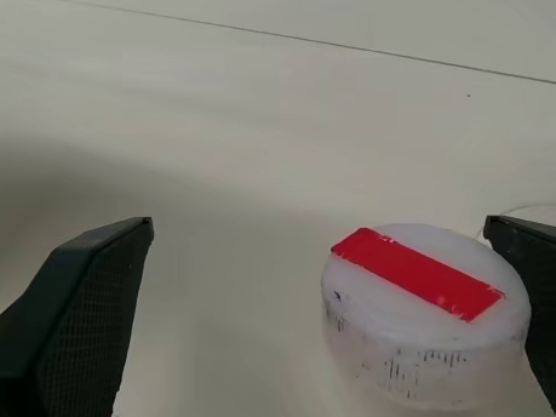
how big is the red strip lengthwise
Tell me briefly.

Estimated 1.1 inches.

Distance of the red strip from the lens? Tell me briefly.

Depth: 3.1 inches.

